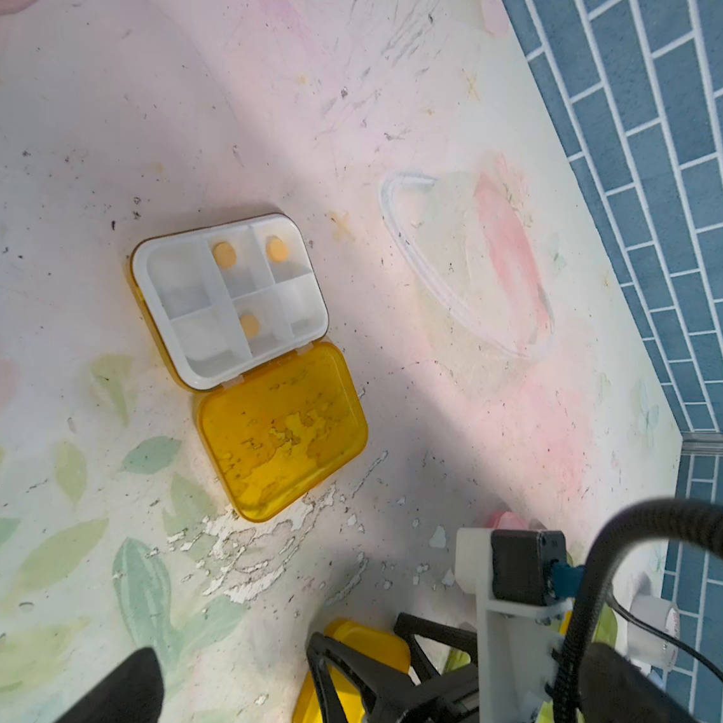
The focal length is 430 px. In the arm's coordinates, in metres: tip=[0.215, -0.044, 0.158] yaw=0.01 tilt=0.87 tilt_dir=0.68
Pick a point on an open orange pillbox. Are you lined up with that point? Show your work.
Open orange pillbox: at (198, 331)
Where the gripper would land if lowered vertically: (156, 528)
Gap right in the image ≈ 0.014 m
Gap up in the image ≈ 0.088 m
Image right, in the arm's axes = (cos(yaw), sin(yaw)) = (cos(0.01), sin(0.01)) = (1.000, 0.010)
Image up, in the arm's axes = (-sin(yaw), cos(yaw)) = (-0.010, 1.000)
Move = gap right × image right + gap up × image up = 0.014 × (1.000, 0.010) + 0.088 × (-0.010, 1.000) = (0.013, 0.088) m
Goal = tip + move = (0.215, -0.044) + (0.013, 0.088) = (0.228, 0.044) m
Distance to move = √(0.013² + 0.088²) = 0.089 m
Lined up (within 0.02 m)? 0.089 ≥ 0.02, so no
